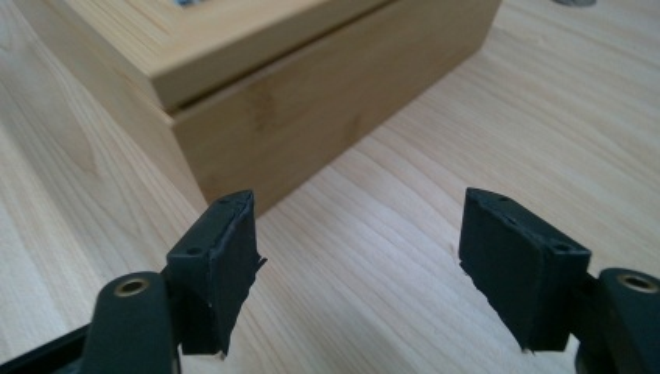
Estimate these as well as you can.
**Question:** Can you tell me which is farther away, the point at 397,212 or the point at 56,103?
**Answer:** point at 56,103

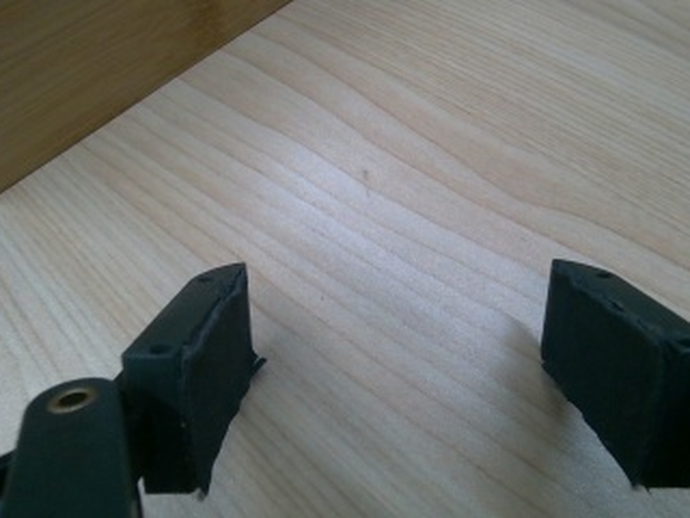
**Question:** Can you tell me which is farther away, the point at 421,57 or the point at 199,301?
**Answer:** point at 421,57

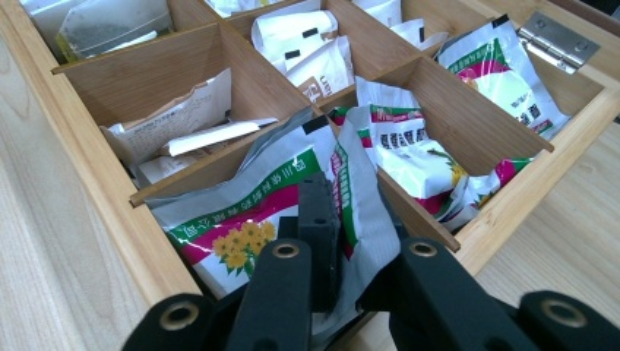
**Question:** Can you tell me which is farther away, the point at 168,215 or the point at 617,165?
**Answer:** point at 617,165

